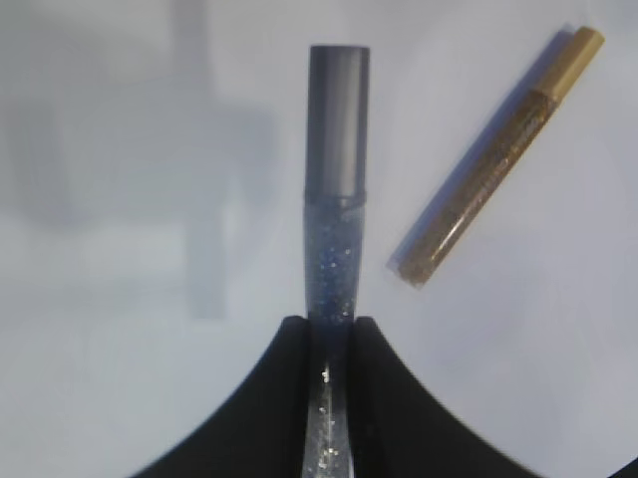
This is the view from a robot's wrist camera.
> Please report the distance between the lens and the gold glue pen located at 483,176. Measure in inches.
Its depth is about 8.1 in.
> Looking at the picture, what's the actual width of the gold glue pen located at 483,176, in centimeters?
1.3 cm wide.
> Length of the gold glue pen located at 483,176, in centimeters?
It measures roughly 12.5 cm.
